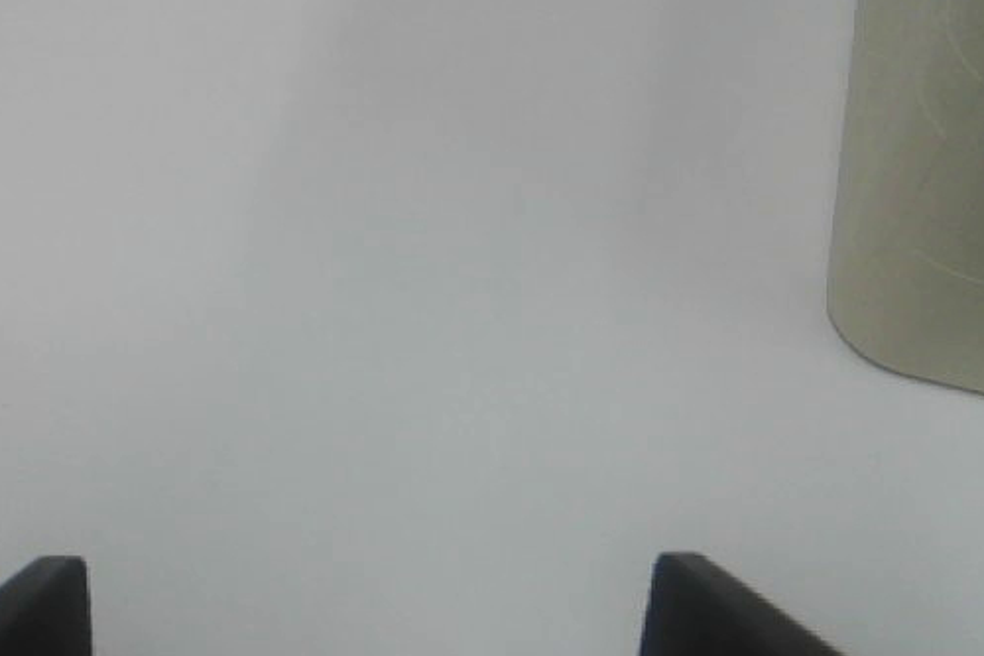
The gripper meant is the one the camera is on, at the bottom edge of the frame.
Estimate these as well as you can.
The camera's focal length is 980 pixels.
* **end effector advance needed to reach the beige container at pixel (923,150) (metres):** 0.223
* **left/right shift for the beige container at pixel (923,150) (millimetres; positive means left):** -187
